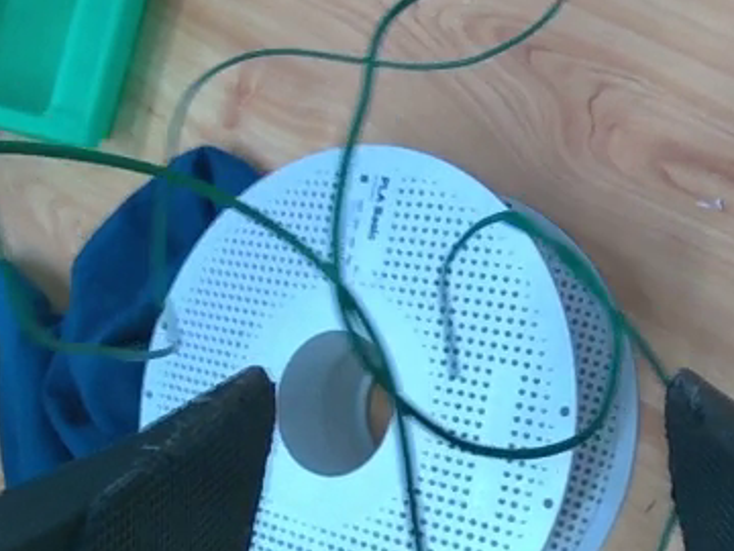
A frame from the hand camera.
From the camera, how far is the spool at (543, 482)? Use cm. Just the number.
=> 28.1
Next, the distance between pixel (251, 492) and the spool at (543, 482). Use cm. Just the number.
=> 16.6
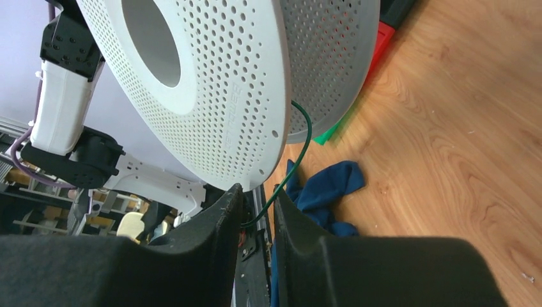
From the camera, how far is pixel (158, 58)? Use cm. Just the number.
=> 15.9
Next, the distance between pixel (477, 42) and pixel (158, 58). Use cm. Just the number.
=> 42.1
